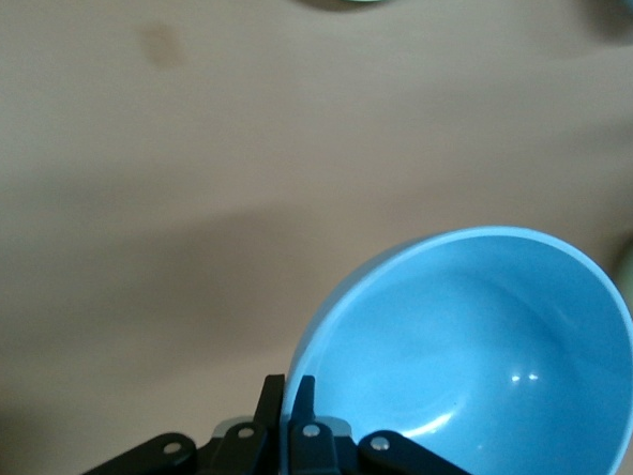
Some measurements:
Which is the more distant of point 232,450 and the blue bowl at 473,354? blue bowl at 473,354
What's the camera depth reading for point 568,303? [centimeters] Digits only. 16.1
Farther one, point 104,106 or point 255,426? point 104,106
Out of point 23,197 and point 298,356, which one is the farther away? point 23,197
